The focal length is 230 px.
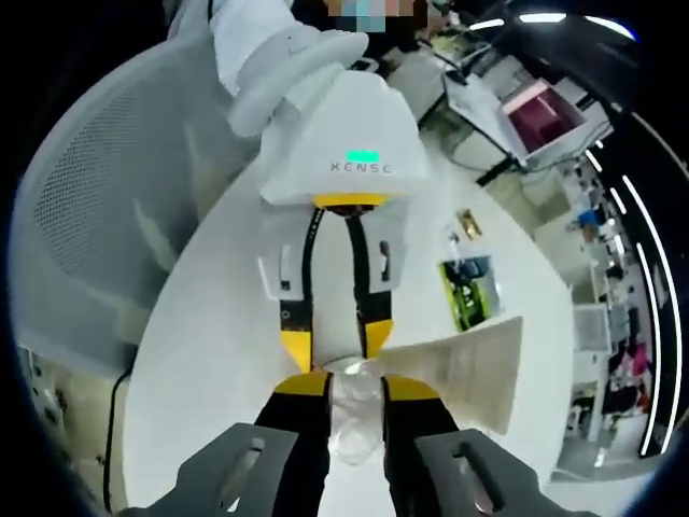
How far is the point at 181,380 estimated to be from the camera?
0.505 ft

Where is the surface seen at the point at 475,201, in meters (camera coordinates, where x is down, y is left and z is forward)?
(-0.155, -0.270, 0.467)

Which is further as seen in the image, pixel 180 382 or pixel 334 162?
pixel 180 382

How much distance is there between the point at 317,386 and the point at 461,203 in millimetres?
456

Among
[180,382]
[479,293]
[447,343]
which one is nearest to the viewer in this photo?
[447,343]

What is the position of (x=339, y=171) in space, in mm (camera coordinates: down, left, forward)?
(-28, 6, 62)

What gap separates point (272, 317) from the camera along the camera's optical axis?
219 mm

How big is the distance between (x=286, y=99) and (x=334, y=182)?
3.4cm

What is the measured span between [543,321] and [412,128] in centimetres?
66.5

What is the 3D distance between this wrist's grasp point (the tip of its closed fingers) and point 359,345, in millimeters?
124

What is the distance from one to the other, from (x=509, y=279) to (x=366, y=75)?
20.07 inches

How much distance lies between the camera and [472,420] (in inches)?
3.39

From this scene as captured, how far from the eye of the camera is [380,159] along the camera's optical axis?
0.209 ft

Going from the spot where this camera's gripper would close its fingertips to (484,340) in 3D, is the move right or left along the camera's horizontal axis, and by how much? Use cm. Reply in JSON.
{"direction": "right", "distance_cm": 5.7}

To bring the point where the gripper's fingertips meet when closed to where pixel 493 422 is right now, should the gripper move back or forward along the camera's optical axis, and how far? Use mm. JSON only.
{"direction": "back", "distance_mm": 52}

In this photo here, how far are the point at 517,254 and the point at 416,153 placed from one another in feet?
1.89

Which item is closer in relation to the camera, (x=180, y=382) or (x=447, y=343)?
(x=447, y=343)

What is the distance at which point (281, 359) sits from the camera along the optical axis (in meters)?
0.21

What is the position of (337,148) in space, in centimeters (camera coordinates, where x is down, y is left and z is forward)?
(-3.5, 0.6, 6.0)

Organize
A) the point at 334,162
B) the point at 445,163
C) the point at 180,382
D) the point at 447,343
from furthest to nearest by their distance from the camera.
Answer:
the point at 445,163 → the point at 180,382 → the point at 447,343 → the point at 334,162

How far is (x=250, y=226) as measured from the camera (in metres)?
0.24

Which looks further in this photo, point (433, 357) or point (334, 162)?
point (433, 357)

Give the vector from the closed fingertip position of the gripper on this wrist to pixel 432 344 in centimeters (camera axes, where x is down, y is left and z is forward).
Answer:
(-0.5, -3.7, 1.3)

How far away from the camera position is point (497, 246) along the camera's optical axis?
17.67 inches

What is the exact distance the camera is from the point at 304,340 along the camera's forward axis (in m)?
0.15

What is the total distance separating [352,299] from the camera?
263mm

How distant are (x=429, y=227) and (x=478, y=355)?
0.28 m
